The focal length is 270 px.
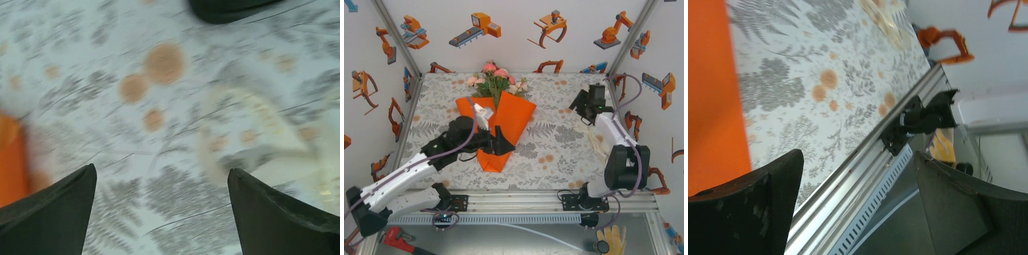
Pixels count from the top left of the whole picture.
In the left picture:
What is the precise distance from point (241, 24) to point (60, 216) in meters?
0.212

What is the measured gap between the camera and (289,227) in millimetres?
77

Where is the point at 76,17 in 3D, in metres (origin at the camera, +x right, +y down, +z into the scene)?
(-0.100, -0.117, 0.288)

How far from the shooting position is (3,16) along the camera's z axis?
320 mm

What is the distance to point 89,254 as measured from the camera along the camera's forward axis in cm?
31.6

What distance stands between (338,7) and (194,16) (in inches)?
4.40

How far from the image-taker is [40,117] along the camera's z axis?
318 mm

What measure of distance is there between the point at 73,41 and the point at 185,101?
0.140 m

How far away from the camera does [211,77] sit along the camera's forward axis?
0.818 feet

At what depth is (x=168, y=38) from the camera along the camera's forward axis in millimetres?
258

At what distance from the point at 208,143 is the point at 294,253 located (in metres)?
0.183

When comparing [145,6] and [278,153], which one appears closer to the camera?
[278,153]

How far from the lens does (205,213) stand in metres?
0.264

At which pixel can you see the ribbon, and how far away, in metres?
(259,108), 0.239 metres

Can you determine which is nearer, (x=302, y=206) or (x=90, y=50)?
(x=302, y=206)

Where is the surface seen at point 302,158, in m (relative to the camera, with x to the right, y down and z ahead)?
(0.114, 0.027, 0.231)

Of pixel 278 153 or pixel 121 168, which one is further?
pixel 121 168

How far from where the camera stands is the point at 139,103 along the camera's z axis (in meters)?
0.275
